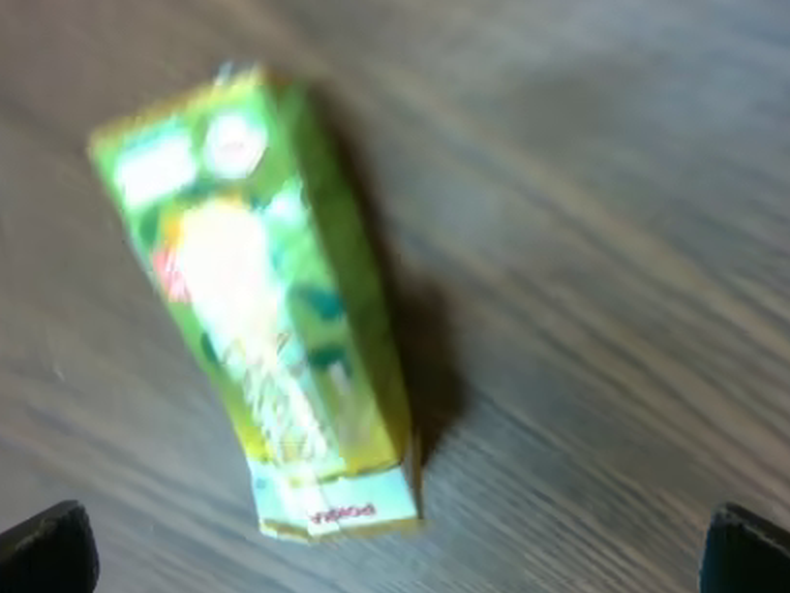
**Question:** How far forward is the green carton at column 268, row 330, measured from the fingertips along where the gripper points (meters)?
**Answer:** The along-axis distance from the fingertips to the green carton works out to 0.075 meters.

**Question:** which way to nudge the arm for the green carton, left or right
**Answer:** To center on the green carton, the arm must translate left.

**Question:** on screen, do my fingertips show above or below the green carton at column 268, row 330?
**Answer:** The fingertips appear below the green carton at column 268, row 330 in the camera image.

